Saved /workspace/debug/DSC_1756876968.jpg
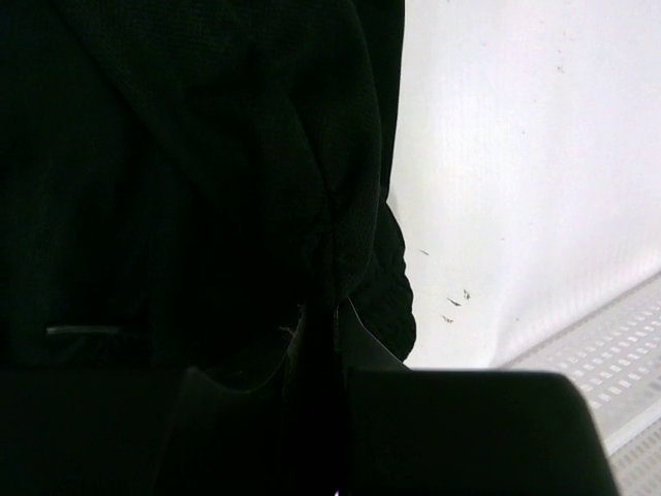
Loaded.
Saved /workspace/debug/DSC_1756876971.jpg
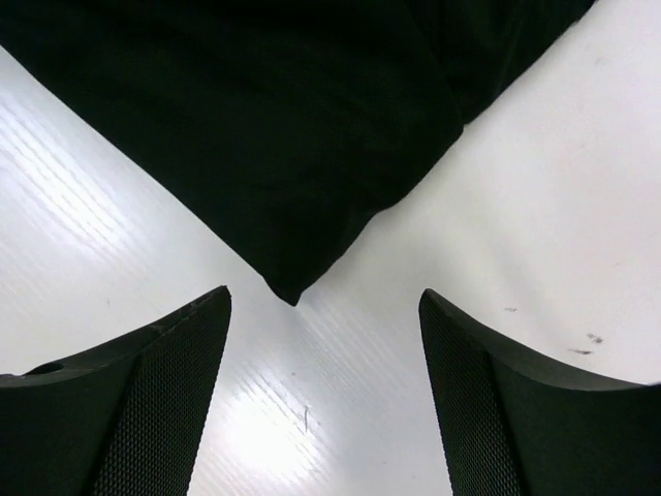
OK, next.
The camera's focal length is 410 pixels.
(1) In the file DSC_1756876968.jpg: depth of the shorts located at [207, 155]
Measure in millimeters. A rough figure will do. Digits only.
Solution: 150
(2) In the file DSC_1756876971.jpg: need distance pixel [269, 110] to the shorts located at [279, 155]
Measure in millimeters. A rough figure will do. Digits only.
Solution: 21
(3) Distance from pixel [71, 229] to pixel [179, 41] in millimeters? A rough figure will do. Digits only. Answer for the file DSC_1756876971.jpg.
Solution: 106
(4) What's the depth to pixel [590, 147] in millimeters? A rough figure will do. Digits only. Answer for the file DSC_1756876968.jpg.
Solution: 288
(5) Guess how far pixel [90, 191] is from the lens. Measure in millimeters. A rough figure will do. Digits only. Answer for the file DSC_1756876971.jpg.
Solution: 197
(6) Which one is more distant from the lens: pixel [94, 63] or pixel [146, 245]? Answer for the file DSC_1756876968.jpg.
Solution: pixel [146, 245]
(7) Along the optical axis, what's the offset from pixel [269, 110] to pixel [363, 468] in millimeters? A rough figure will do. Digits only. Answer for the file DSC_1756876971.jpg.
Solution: 65
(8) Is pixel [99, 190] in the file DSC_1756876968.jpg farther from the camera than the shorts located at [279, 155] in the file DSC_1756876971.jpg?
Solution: no
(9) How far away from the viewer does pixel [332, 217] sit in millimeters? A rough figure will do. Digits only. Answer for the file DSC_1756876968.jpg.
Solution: 159
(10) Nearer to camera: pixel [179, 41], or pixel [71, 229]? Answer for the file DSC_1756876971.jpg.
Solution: pixel [179, 41]
